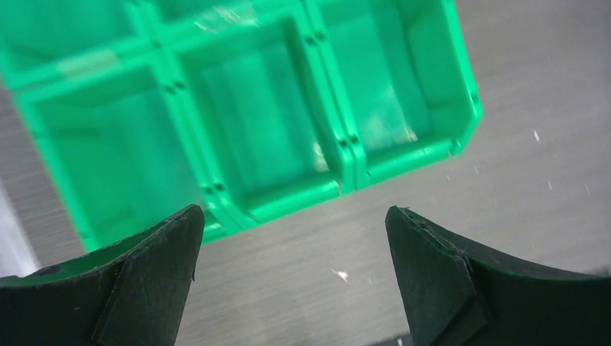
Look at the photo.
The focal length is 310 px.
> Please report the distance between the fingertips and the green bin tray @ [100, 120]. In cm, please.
It's 27.5 centimeters.
